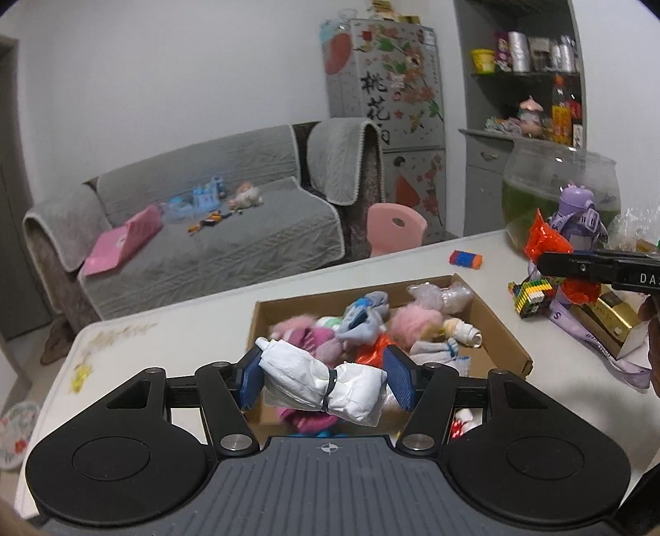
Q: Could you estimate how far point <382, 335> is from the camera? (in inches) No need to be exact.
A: 15 inches
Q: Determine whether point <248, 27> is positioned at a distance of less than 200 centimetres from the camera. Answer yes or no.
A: yes
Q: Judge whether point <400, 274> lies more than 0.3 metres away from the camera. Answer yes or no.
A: yes
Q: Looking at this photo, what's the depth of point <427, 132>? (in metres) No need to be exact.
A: 1.41 metres
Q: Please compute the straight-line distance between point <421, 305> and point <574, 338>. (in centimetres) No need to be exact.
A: 27 centimetres
